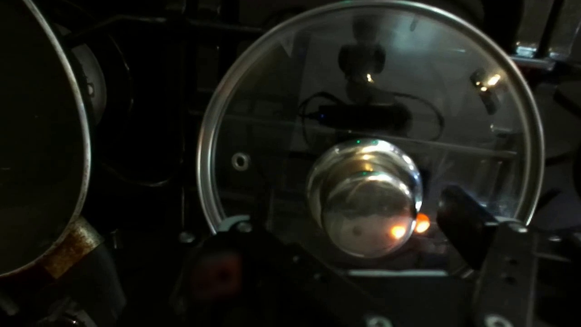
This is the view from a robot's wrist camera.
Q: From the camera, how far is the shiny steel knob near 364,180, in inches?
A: About 6.1 inches
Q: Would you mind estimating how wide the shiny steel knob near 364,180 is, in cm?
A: About 5.9 centimeters
